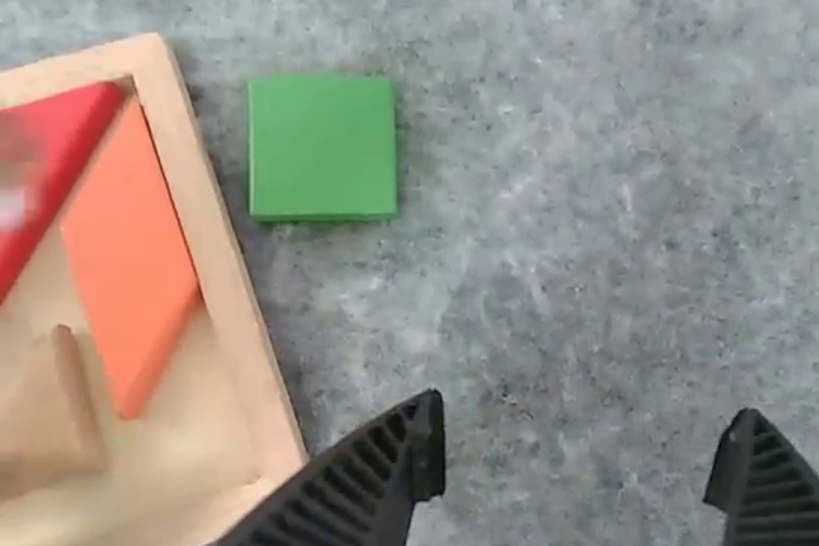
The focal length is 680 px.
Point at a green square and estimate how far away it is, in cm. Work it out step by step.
Location: (320, 147)
Edge pixels: (250, 148), (398, 146)
Span in the image = sqrt((398 - 250)**2 + (148 - 146)**2) = 148 px
Actual span ~ 3.6 cm
Depth = focal length * actual span / span in the image = 680 * 3.6 / 148 = 16.5 cm
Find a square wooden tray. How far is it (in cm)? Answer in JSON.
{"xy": [233, 284], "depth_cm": 16.3}
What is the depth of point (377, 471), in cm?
10.4
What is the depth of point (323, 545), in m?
0.087
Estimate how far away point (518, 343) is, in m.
0.174
